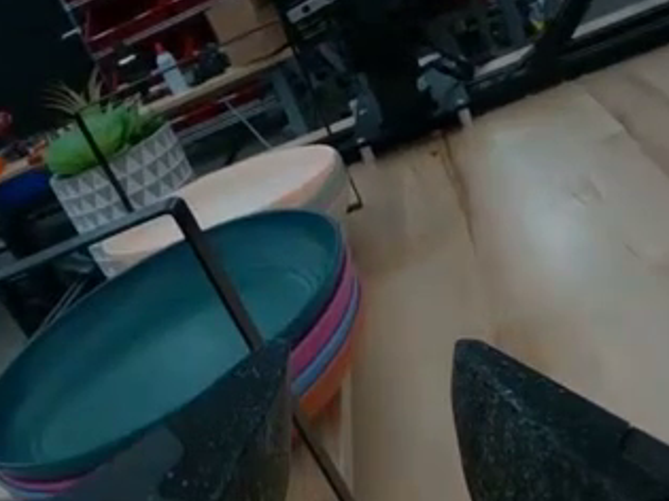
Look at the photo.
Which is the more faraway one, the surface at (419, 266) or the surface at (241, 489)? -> The surface at (419, 266).
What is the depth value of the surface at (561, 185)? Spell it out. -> Fifty-four centimetres.
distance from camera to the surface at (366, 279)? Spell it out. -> Fifty-two centimetres.
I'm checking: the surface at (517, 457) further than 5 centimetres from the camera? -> Yes.
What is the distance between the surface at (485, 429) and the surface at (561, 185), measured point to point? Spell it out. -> Forty-eight centimetres.
